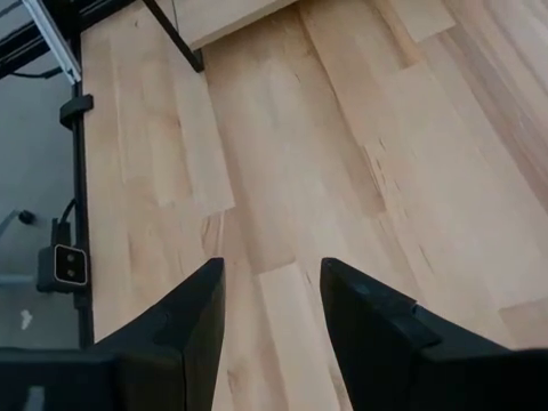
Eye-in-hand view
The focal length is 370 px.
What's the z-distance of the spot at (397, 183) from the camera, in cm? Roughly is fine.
approx. 36 centimeters
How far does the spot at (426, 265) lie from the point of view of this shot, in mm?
approx. 325 millimeters
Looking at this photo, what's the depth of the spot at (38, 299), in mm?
approx. 1454 millimeters
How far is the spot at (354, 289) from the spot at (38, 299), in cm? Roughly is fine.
approx. 174 centimeters
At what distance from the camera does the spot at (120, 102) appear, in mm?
approx. 511 millimeters
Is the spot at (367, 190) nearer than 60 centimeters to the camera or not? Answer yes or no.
yes
